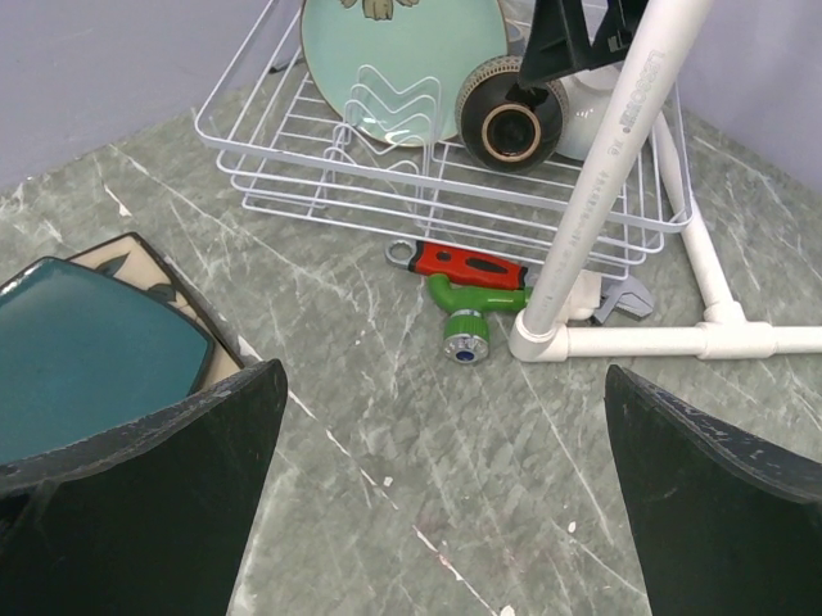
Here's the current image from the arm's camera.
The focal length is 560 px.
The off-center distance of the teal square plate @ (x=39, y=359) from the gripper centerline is 31.0 centimeters to the left.
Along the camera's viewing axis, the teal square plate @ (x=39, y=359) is 40.4 centimeters out.
